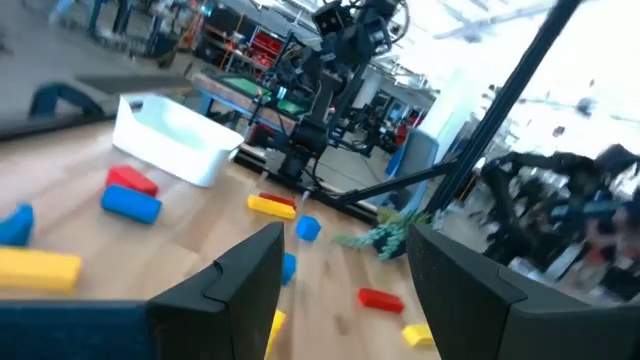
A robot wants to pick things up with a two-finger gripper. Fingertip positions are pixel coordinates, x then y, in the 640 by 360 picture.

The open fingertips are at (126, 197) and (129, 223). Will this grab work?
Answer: No

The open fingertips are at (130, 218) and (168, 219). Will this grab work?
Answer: No

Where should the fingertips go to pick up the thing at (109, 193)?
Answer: [[92, 196], [165, 225]]

